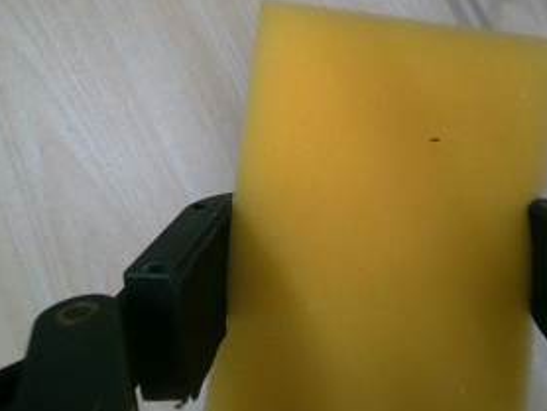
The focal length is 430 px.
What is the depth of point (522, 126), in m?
0.083
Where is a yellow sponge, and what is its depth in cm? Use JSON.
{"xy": [400, 117], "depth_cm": 8.1}
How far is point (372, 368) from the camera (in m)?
0.079
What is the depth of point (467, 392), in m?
0.080
